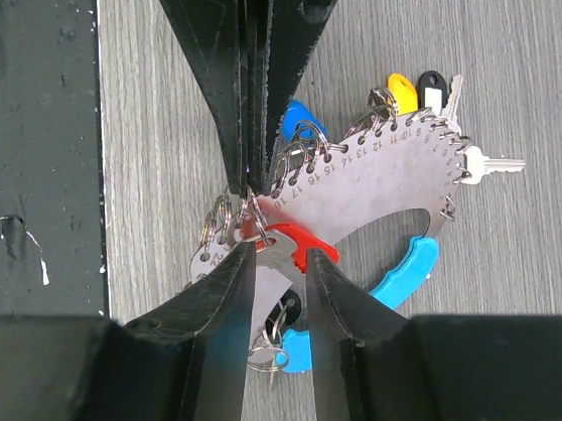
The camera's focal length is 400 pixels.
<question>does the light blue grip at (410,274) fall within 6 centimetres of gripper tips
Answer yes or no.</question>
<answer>no</answer>
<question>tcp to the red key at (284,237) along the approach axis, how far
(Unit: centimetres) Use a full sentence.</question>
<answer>Along where the gripper points, the separation between its tips and the red key at (284,237) is 1.2 centimetres.</answer>
